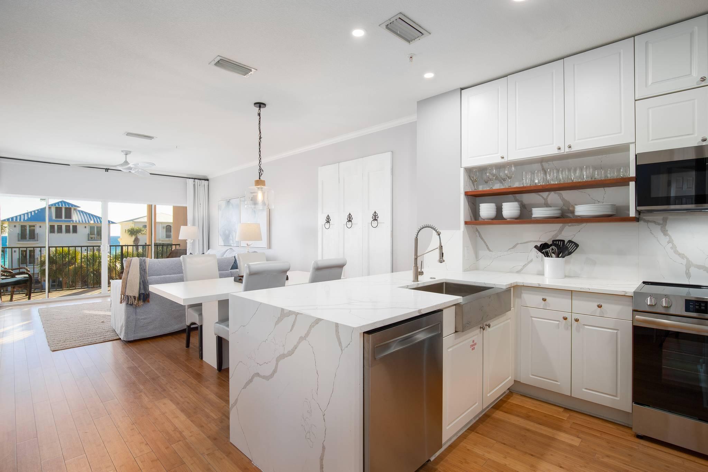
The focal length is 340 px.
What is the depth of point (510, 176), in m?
2.996
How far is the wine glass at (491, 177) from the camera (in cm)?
313.5
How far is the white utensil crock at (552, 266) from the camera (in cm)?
271.5
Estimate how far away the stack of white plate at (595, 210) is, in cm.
254.5
